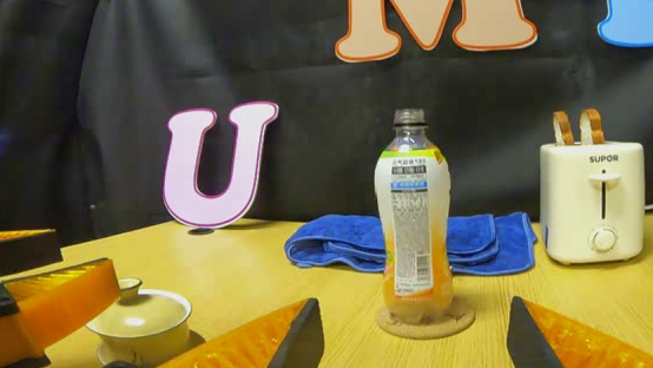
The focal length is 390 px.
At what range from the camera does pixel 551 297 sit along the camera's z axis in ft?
1.08

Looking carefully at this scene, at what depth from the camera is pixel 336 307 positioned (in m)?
0.40

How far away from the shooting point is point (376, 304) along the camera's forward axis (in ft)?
1.29

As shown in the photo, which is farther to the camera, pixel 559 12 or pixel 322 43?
pixel 322 43

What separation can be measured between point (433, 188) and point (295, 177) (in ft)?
1.70

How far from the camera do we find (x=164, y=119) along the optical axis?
815mm

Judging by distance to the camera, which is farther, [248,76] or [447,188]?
[248,76]

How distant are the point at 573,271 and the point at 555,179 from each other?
0.13 meters

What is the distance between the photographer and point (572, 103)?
1.769ft

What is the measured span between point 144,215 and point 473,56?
0.84m

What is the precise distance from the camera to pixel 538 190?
0.60 meters

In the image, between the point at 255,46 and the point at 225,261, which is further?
the point at 255,46

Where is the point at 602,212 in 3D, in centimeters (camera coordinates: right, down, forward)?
(31.5, 4.8, 35.0)

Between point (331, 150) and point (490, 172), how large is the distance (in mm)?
311

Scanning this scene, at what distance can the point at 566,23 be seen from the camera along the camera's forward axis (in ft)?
1.65

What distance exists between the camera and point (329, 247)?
1.731ft

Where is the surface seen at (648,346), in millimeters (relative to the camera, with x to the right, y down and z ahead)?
(239, 163, 192)

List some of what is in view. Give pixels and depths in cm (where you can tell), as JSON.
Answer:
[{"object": "round coaster", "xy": [424, 321], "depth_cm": 32.7}, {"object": "folded blue towel", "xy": [344, 243], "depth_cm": 52.3}, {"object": "white toaster", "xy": [592, 198], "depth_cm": 35.5}, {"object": "teacup", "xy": [139, 319]}]
